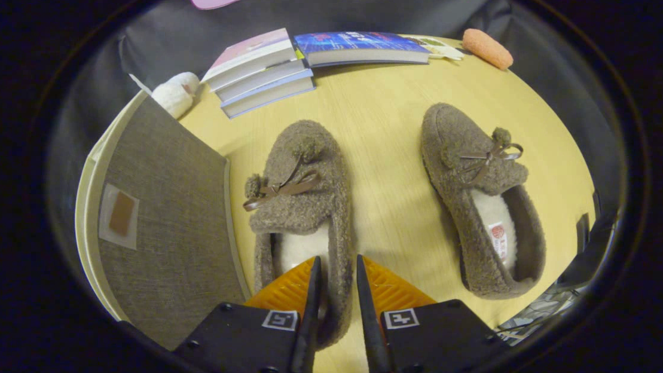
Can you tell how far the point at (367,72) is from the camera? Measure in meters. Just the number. 0.321
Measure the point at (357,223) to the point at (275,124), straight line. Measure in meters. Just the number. 0.216
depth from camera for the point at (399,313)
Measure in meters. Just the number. 0.063
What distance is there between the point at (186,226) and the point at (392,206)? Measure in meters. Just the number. 0.219
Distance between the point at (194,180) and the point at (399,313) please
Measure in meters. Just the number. 0.226
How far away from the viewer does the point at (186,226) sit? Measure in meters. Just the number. 0.145
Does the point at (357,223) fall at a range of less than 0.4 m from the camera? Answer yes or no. Yes.
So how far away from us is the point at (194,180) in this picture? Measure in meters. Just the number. 0.180
